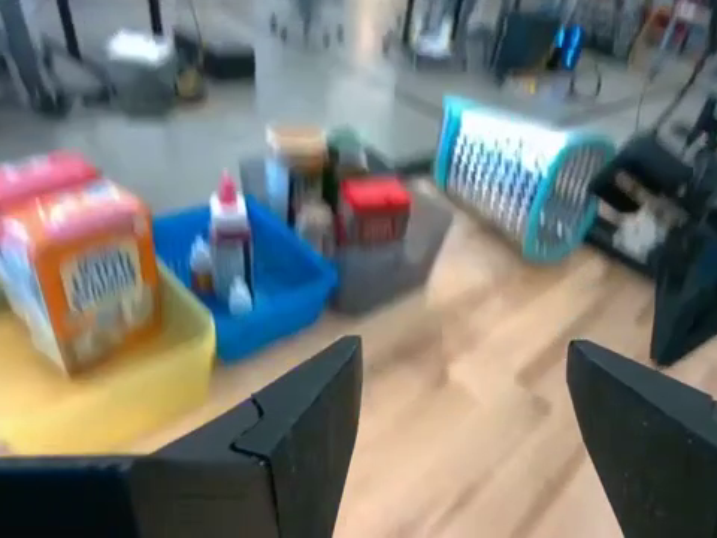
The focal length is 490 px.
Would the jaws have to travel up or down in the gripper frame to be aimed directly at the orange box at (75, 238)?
down

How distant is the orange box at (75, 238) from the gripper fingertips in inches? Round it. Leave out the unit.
11

